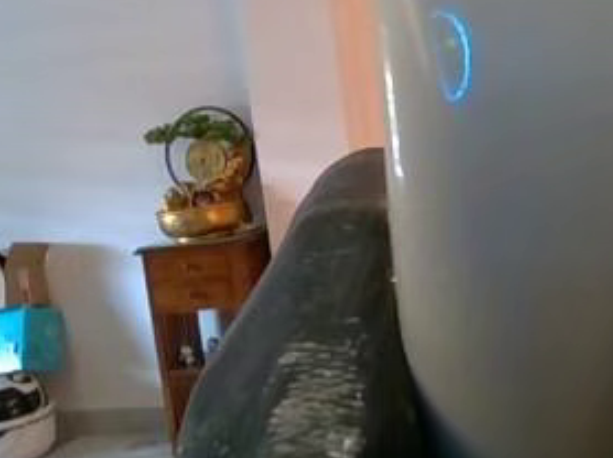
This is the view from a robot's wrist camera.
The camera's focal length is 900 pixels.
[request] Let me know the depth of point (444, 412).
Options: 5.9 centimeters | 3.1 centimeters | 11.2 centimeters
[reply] 5.9 centimeters
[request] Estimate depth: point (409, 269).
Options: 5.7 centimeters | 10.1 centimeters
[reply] 5.7 centimeters
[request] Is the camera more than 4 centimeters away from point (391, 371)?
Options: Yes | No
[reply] Yes
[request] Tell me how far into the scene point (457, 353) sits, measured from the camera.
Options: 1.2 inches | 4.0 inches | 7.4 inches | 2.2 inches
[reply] 2.2 inches
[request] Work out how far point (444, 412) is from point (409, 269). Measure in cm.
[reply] 1.0 centimeters
